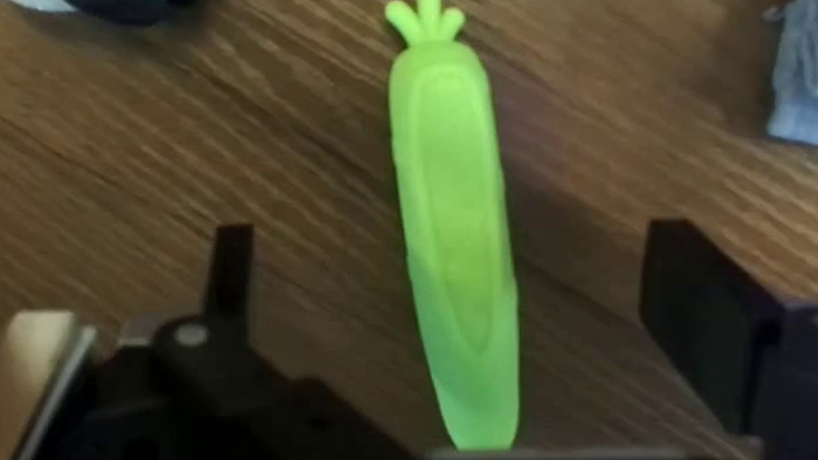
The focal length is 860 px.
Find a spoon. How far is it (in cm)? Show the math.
Location: (456, 210)
Opposite edges: (402, 228), (507, 213)
Span in pixels = √((507 - 402)² + (228 - 213)²) = 106 px
Real span ≈ 2.1 cm
Distance = focal length · real span / span in pixels = 860 · 2.1 / 106 = 17.0 cm
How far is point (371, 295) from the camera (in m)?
0.20
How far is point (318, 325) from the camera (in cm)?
20.2
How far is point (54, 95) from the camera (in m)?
0.21
